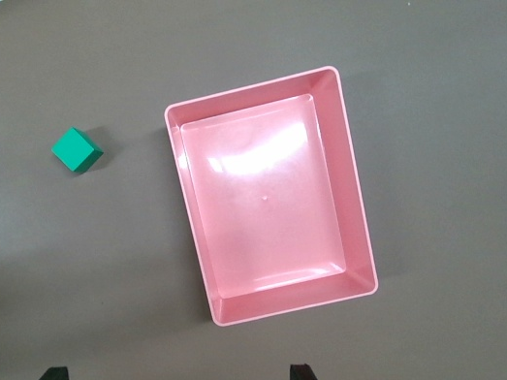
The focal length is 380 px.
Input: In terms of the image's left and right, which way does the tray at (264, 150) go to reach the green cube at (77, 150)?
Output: left
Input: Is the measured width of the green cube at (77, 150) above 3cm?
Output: yes
